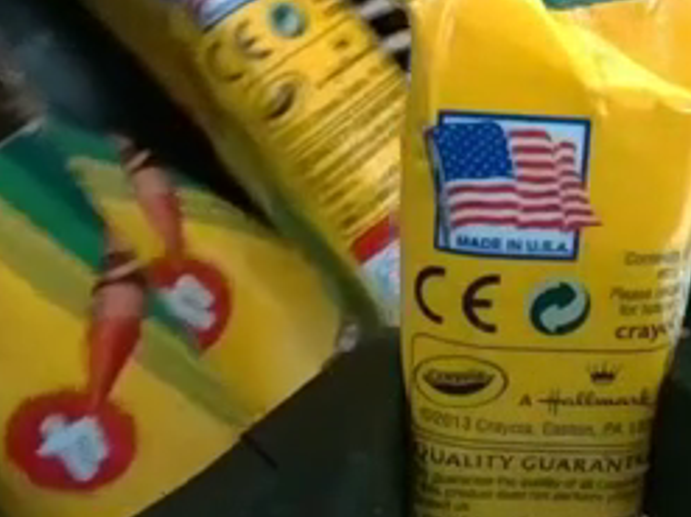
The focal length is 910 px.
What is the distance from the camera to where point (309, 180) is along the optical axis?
0.13 m

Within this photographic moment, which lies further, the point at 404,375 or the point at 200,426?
the point at 200,426

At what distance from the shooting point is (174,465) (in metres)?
0.12

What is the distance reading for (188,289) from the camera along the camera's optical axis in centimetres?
13.3

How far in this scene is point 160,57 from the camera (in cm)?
13.2

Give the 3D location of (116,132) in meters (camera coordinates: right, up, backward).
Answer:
(-0.035, 0.020, -0.143)

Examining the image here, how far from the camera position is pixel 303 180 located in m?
0.13

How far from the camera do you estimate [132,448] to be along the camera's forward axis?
11.4cm

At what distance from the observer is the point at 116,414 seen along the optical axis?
0.11 meters

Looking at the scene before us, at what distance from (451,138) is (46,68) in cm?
8.5

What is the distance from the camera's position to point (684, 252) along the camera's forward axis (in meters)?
0.08

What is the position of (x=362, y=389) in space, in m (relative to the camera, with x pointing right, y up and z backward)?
(0.002, -0.012, -0.087)

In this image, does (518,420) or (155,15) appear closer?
(518,420)

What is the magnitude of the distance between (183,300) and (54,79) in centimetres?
4.0

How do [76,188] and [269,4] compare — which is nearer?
[76,188]

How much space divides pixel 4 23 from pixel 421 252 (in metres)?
0.09

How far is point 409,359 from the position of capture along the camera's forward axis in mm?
86

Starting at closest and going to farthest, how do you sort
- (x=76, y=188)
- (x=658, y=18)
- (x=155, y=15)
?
(x=658, y=18)
(x=76, y=188)
(x=155, y=15)

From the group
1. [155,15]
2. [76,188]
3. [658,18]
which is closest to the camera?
[658,18]

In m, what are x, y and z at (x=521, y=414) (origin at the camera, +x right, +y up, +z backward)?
(0.017, -0.015, -0.085)

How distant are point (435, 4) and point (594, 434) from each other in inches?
1.68

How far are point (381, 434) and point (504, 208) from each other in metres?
0.02

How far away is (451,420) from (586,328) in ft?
0.05
